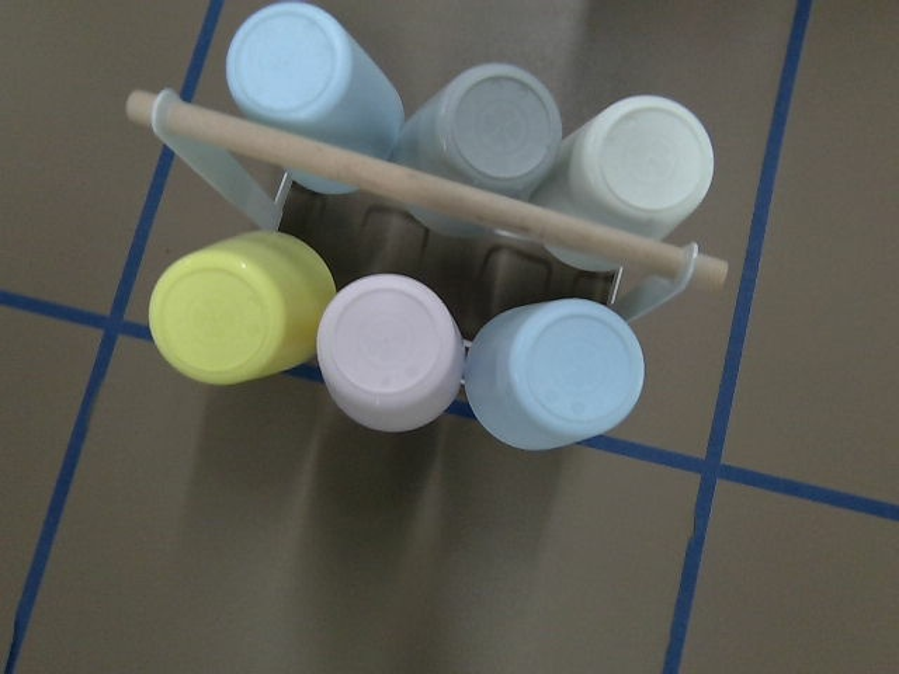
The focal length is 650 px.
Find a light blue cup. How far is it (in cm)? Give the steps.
Pixel: (554, 368)
Endpoints: (537, 305), (571, 443)
Size in the image = sqrt((571 - 537)**2 + (443 - 305)**2) = 142 px
Physical size ~ 5.9 cm
Depth = focal length * physical size / size in the image = 650 * 5.9 / 142 = 27.0 cm
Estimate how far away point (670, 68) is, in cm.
44.4
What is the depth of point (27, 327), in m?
0.43
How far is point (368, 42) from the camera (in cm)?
44.9
